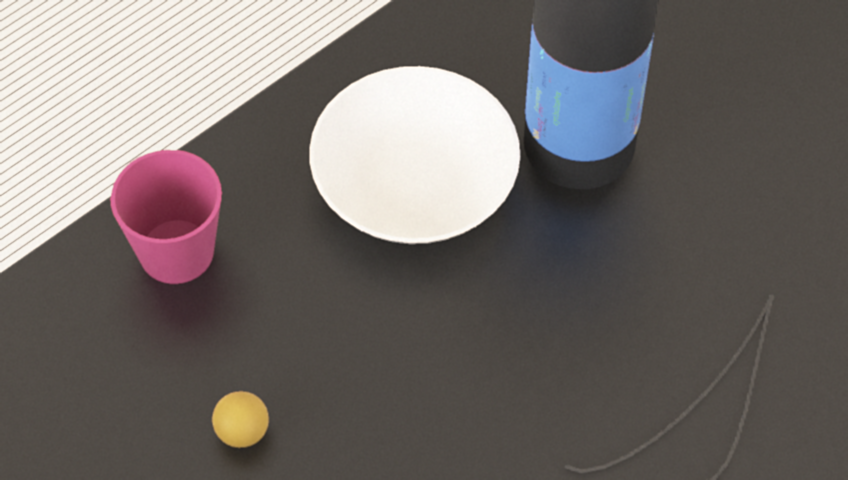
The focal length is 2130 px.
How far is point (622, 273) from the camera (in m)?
1.614
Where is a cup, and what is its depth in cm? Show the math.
Location: (169, 211)
Endpoints: (166, 150), (166, 282)
Size in the image = 282 - 150 = 132 px
Physical size: about 10.0 cm
Depth = focal length * physical size / size in the image = 2130 * 10.0 / 132 = 161.4 cm
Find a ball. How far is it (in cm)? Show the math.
Location: (240, 419)
Endpoints: (213, 419), (267, 419)
Size in the image = 267 - 213 = 54 px
Physical size: about 3.8 cm
Depth = focal length * physical size / size in the image = 2130 * 3.8 / 54 = 149.9 cm
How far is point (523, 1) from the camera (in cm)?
174.7
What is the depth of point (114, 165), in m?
2.664
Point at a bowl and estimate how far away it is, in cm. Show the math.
Location: (414, 154)
Endpoints: (310, 155), (519, 155)
Size in the image = 519 - 310 = 209 px
Physical size: about 15.9 cm
Depth = focal length * physical size / size in the image = 2130 * 15.9 / 209 = 162.0 cm
